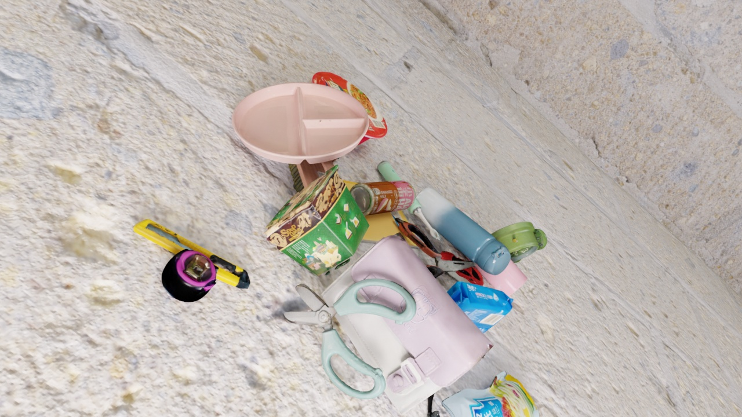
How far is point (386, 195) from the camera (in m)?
0.94
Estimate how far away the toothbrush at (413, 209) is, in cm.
105.3
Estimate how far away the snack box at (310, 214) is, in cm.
77.2
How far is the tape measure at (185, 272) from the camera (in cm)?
60.4
